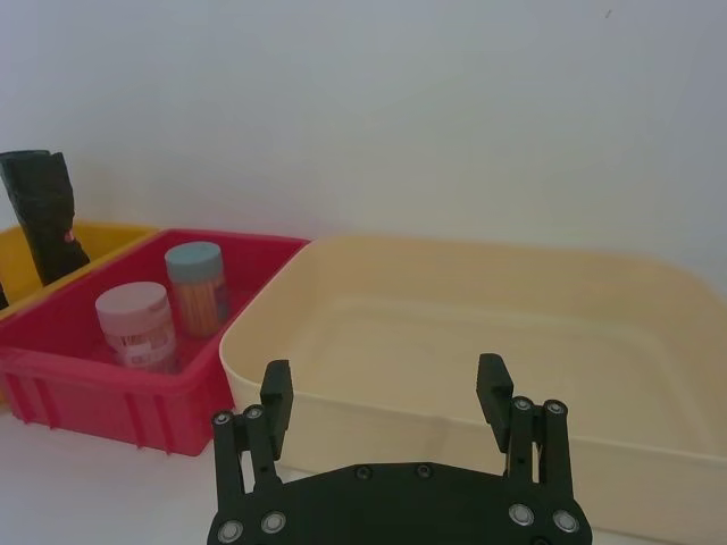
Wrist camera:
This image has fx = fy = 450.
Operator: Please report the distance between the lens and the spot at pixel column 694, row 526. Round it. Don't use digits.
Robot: Nine inches.
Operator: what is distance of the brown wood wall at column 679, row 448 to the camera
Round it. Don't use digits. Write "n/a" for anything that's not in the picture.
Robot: n/a
